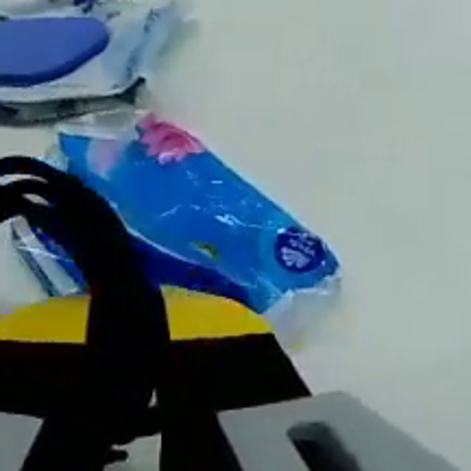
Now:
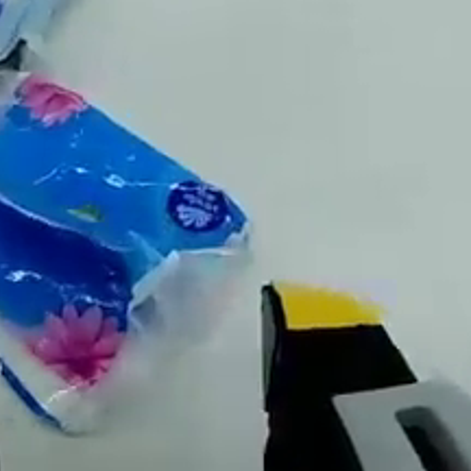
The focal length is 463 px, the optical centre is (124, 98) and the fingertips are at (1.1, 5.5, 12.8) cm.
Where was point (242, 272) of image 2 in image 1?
[334, 309]
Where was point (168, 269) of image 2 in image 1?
[285, 305]
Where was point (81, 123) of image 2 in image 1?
[196, 163]
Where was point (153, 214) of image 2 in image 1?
[263, 254]
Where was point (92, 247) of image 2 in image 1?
[216, 280]
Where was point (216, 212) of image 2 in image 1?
[313, 256]
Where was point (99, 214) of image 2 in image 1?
[215, 250]
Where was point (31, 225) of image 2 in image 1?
[154, 253]
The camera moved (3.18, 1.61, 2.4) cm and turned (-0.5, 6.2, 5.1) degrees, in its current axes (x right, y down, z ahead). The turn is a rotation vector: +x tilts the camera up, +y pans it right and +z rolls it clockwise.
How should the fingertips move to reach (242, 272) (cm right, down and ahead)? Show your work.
Same point in image 1: (334, 309)
Lens distortion: too large to triangulate
Estimated depth ≈ 15.2 cm
Right of the camera ≈ 4.2 cm
Down from the camera ≈ 6.2 cm
From the fingertips = (right, down, depth) − fingertips = (4.2, 6.2, 15.2) − (1.1, 5.5, 12.8) = (3.1, 0.7, 2.4) cm
Between the fingers? no
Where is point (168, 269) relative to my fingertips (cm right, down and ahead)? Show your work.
Same point in image 1: (285, 305)
Lens distortion: too large to triangulate
Estimated depth ≈ 14.5 cm
Right of the camera ≈ 1.5 cm
Down from the camera ≈ 5.7 cm
From the fingertips = (right, down, depth) − fingertips = (1.5, 5.7, 14.5) − (1.1, 5.5, 12.8) = (0.4, 0.2, 1.7) cm
Between the fingers? no
